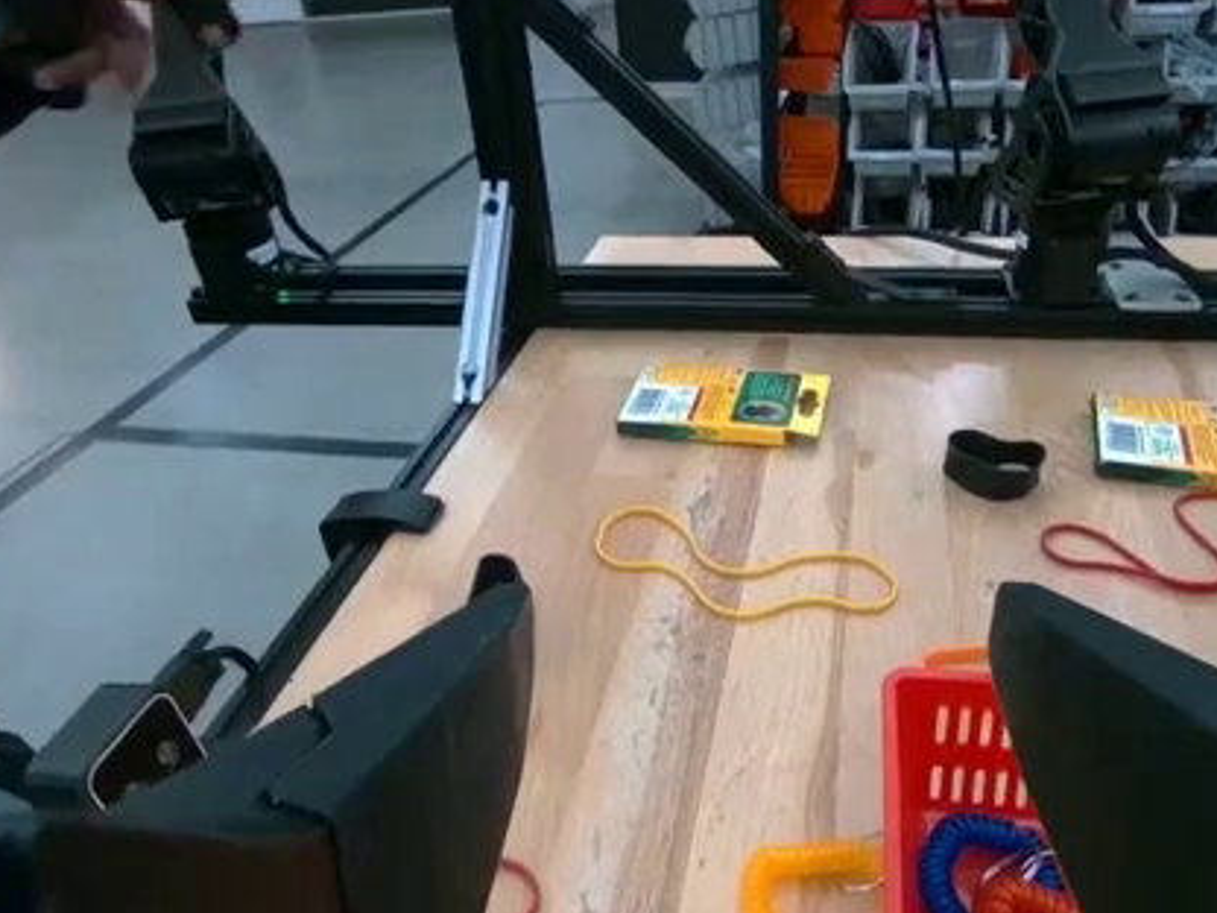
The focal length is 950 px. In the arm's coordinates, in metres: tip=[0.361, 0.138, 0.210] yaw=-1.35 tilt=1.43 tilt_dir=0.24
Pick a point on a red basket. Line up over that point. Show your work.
Red basket: at (952, 774)
Going straight down, the gripper lands: below the picture
Gap right in the picture ≈ 0.066 m
Gap up in the picture ≈ 0.140 m
Picture right, in the arm's axes = (cos(yaw), sin(yaw)) = (cos(-1.35), sin(-1.35)) = (0.219, -0.976)
Picture up, in the arm's axes = (-sin(yaw), cos(yaw)) = (0.976, 0.219)
Move = gap right · picture right + gap up · picture up = 0.066 · (0.219, -0.976) + 0.140 · (0.976, 0.219) = (0.151, -0.034) m
Target = tip + move = (0.361, 0.138) + (0.151, -0.034) = (0.512, 0.104) m
Distance to move = √(0.151² + (-0.034)²) = 0.155 m
Lined up already (within 0.02 m)? 0.155 ≥ 0.02, so no
